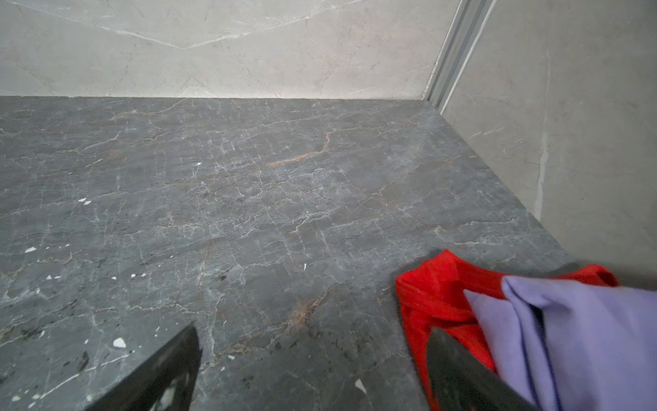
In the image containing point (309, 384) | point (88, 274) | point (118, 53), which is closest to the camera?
point (309, 384)

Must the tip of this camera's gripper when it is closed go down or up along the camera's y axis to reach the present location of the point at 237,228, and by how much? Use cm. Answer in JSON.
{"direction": "up", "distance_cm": 3.0}

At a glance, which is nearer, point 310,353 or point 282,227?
point 310,353

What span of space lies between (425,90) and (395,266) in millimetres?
374

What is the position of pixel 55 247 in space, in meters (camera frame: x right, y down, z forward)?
(-0.219, 0.033, 0.194)

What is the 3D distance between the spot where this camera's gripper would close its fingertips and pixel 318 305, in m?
0.09

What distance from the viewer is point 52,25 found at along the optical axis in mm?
312

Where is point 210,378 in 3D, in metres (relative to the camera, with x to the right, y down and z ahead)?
(-0.066, 0.102, 0.146)

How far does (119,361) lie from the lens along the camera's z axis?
0.484ft

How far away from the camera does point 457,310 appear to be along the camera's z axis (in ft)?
0.55

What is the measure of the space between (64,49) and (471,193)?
58.4 centimetres

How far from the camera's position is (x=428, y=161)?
0.31m

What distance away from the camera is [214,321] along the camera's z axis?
16.6cm

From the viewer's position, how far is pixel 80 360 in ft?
0.48

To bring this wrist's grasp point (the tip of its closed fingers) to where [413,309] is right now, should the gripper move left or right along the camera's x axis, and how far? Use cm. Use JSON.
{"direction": "right", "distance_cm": 7.2}

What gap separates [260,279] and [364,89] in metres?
0.38

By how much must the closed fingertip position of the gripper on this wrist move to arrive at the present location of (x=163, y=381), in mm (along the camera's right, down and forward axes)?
(-46, 0, -23)

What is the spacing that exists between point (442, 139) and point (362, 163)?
0.14 metres

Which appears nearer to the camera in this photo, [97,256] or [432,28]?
[97,256]

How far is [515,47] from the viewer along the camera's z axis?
0.32 metres

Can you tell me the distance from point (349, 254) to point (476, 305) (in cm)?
9.7

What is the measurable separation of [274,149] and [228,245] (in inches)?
5.57

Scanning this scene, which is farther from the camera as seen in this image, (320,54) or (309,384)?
(320,54)

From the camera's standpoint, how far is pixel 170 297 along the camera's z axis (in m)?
0.17

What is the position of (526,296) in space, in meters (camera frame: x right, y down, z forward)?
(0.126, 0.050, 0.137)

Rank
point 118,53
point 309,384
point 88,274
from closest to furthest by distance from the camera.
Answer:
1. point 309,384
2. point 88,274
3. point 118,53

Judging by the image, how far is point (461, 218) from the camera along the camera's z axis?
0.812 feet
